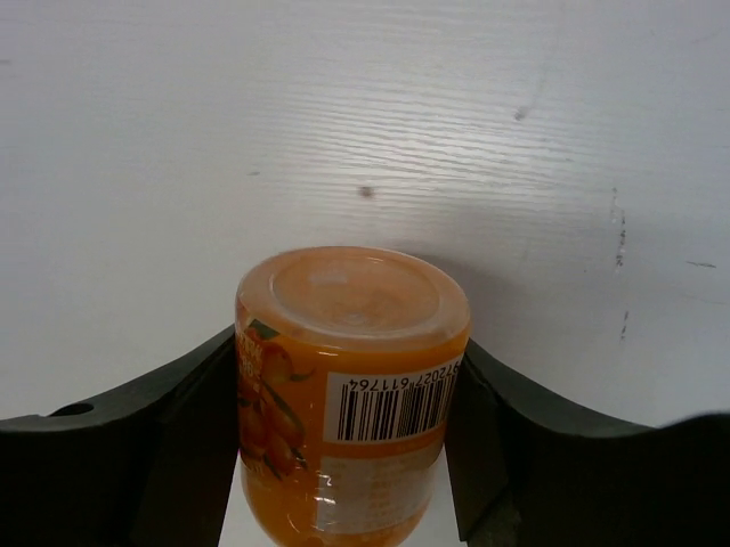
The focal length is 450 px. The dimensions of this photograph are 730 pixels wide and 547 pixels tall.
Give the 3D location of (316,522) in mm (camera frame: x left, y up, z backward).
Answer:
(12, -60, -110)

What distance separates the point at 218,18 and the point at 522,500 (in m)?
0.22

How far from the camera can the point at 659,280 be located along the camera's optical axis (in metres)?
0.18

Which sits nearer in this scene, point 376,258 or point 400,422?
point 400,422

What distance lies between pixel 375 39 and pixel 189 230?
4.86 inches

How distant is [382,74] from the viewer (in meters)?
0.19

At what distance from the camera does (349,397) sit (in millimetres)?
98

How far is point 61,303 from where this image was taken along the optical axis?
0.798 feet

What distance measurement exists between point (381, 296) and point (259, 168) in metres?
0.11

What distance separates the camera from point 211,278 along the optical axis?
0.727ft

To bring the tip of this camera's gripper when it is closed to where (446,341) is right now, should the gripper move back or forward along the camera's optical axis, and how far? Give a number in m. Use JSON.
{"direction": "back", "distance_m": 0.041}

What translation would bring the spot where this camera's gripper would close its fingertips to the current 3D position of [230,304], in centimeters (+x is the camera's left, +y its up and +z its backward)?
(6.0, 0.4, -7.2)

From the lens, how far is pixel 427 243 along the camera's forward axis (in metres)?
0.20

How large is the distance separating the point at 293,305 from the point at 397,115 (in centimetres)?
11.1

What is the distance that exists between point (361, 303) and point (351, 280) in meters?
0.01

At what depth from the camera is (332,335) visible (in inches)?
3.93

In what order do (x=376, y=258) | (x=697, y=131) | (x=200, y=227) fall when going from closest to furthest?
(x=376, y=258) < (x=697, y=131) < (x=200, y=227)

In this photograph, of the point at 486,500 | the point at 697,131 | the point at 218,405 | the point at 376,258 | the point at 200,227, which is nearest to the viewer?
the point at 486,500

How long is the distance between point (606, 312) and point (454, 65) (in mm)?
121

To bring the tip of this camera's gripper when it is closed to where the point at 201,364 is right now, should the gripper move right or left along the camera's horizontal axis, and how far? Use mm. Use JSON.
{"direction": "left", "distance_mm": 32}

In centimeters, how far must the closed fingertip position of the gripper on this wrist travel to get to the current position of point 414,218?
7.0

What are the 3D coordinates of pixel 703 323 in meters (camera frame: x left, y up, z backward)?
(-0.138, -0.017, -0.180)

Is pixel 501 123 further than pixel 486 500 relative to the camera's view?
Yes

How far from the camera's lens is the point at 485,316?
7.79 inches

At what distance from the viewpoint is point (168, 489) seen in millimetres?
84

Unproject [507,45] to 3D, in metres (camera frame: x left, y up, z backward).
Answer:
(-0.057, 0.094, -0.177)

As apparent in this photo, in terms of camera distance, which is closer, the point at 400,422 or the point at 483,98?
the point at 400,422
